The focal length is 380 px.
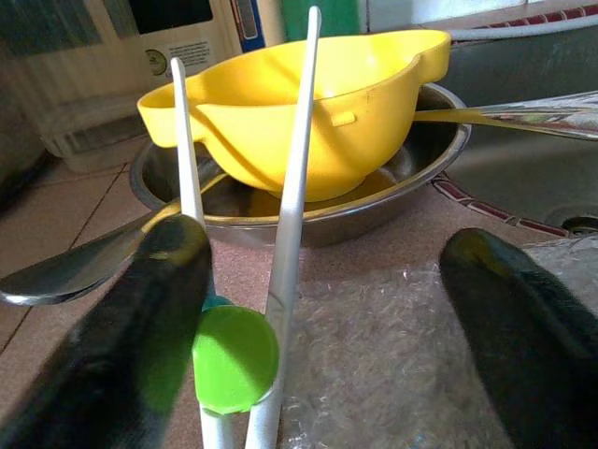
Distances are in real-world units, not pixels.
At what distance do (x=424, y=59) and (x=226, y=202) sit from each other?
11.7cm

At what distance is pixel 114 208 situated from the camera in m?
0.22

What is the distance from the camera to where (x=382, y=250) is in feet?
0.51

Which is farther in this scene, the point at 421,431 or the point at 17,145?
the point at 17,145

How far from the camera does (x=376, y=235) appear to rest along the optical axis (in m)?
0.16

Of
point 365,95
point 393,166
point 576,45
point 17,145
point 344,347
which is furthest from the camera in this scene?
point 576,45

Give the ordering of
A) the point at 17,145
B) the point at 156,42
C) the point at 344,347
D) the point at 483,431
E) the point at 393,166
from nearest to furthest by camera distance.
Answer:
1. the point at 483,431
2. the point at 344,347
3. the point at 393,166
4. the point at 17,145
5. the point at 156,42

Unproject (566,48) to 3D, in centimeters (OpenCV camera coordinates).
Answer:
(28.0, -18.7, 40.1)

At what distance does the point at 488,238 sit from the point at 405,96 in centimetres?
9.2

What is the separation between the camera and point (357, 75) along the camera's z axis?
20.7 cm

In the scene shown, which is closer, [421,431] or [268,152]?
[421,431]

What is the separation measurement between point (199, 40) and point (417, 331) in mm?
271

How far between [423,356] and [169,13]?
28.7cm

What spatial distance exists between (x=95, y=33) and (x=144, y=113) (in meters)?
0.13

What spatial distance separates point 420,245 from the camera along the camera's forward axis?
15.4 cm

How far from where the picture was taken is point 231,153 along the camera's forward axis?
0.535 ft

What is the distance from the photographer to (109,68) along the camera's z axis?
10.00 inches

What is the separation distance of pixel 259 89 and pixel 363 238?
0.378 ft

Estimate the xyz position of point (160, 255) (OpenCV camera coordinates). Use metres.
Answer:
(-0.029, 0.006, 0.078)

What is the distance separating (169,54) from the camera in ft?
0.95

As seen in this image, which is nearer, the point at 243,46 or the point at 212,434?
the point at 212,434

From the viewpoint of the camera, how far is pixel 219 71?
0.673 feet

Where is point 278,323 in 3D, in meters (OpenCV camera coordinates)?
(-0.007, 0.027, 0.105)
